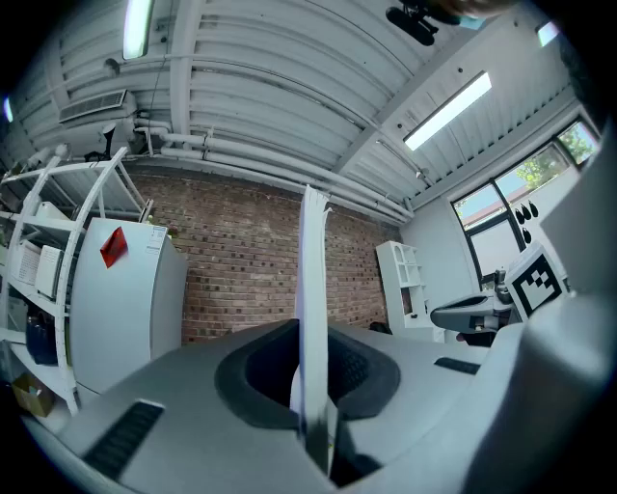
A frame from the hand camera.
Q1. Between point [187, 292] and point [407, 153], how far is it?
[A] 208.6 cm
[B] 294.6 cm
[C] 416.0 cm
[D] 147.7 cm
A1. [B]

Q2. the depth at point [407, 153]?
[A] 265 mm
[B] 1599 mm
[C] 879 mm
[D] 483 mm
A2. [B]

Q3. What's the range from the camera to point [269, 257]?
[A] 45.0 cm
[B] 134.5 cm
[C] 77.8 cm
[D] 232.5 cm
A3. [B]

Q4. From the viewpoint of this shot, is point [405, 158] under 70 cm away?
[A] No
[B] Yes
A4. [A]

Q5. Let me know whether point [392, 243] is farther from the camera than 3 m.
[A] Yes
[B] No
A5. [B]

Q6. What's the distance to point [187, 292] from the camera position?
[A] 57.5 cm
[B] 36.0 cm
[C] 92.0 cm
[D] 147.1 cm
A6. [C]

